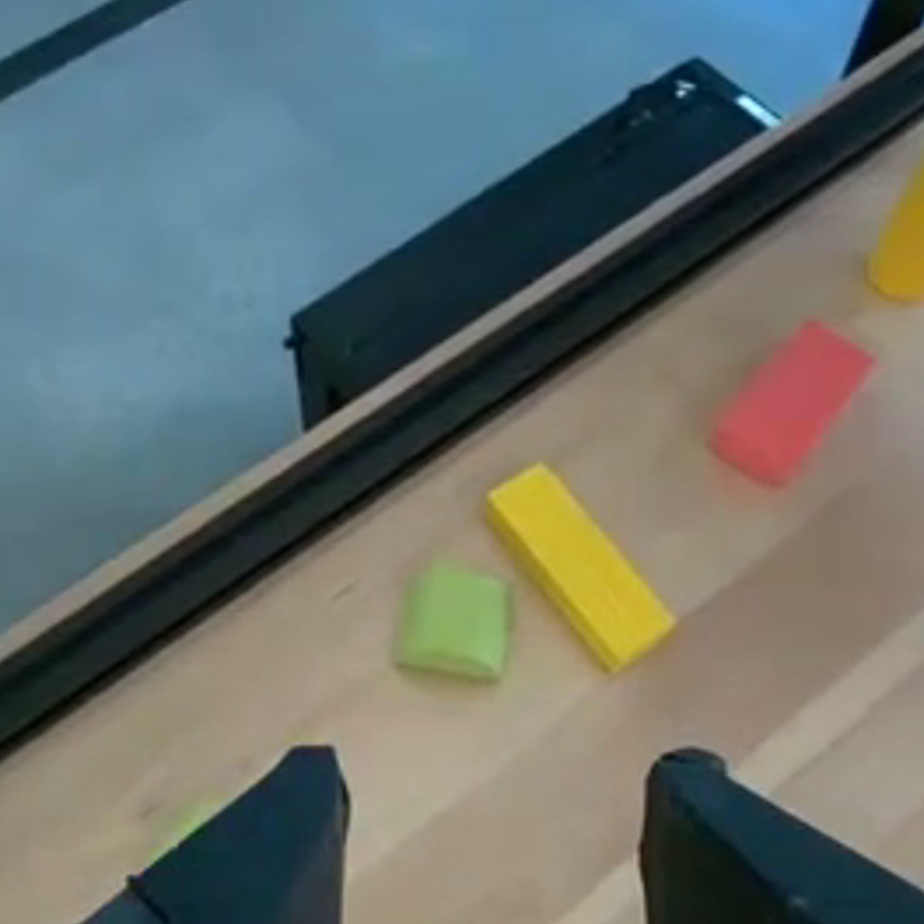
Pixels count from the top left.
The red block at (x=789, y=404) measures 1.2 inches across.
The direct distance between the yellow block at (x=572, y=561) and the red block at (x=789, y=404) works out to 4.0 inches.
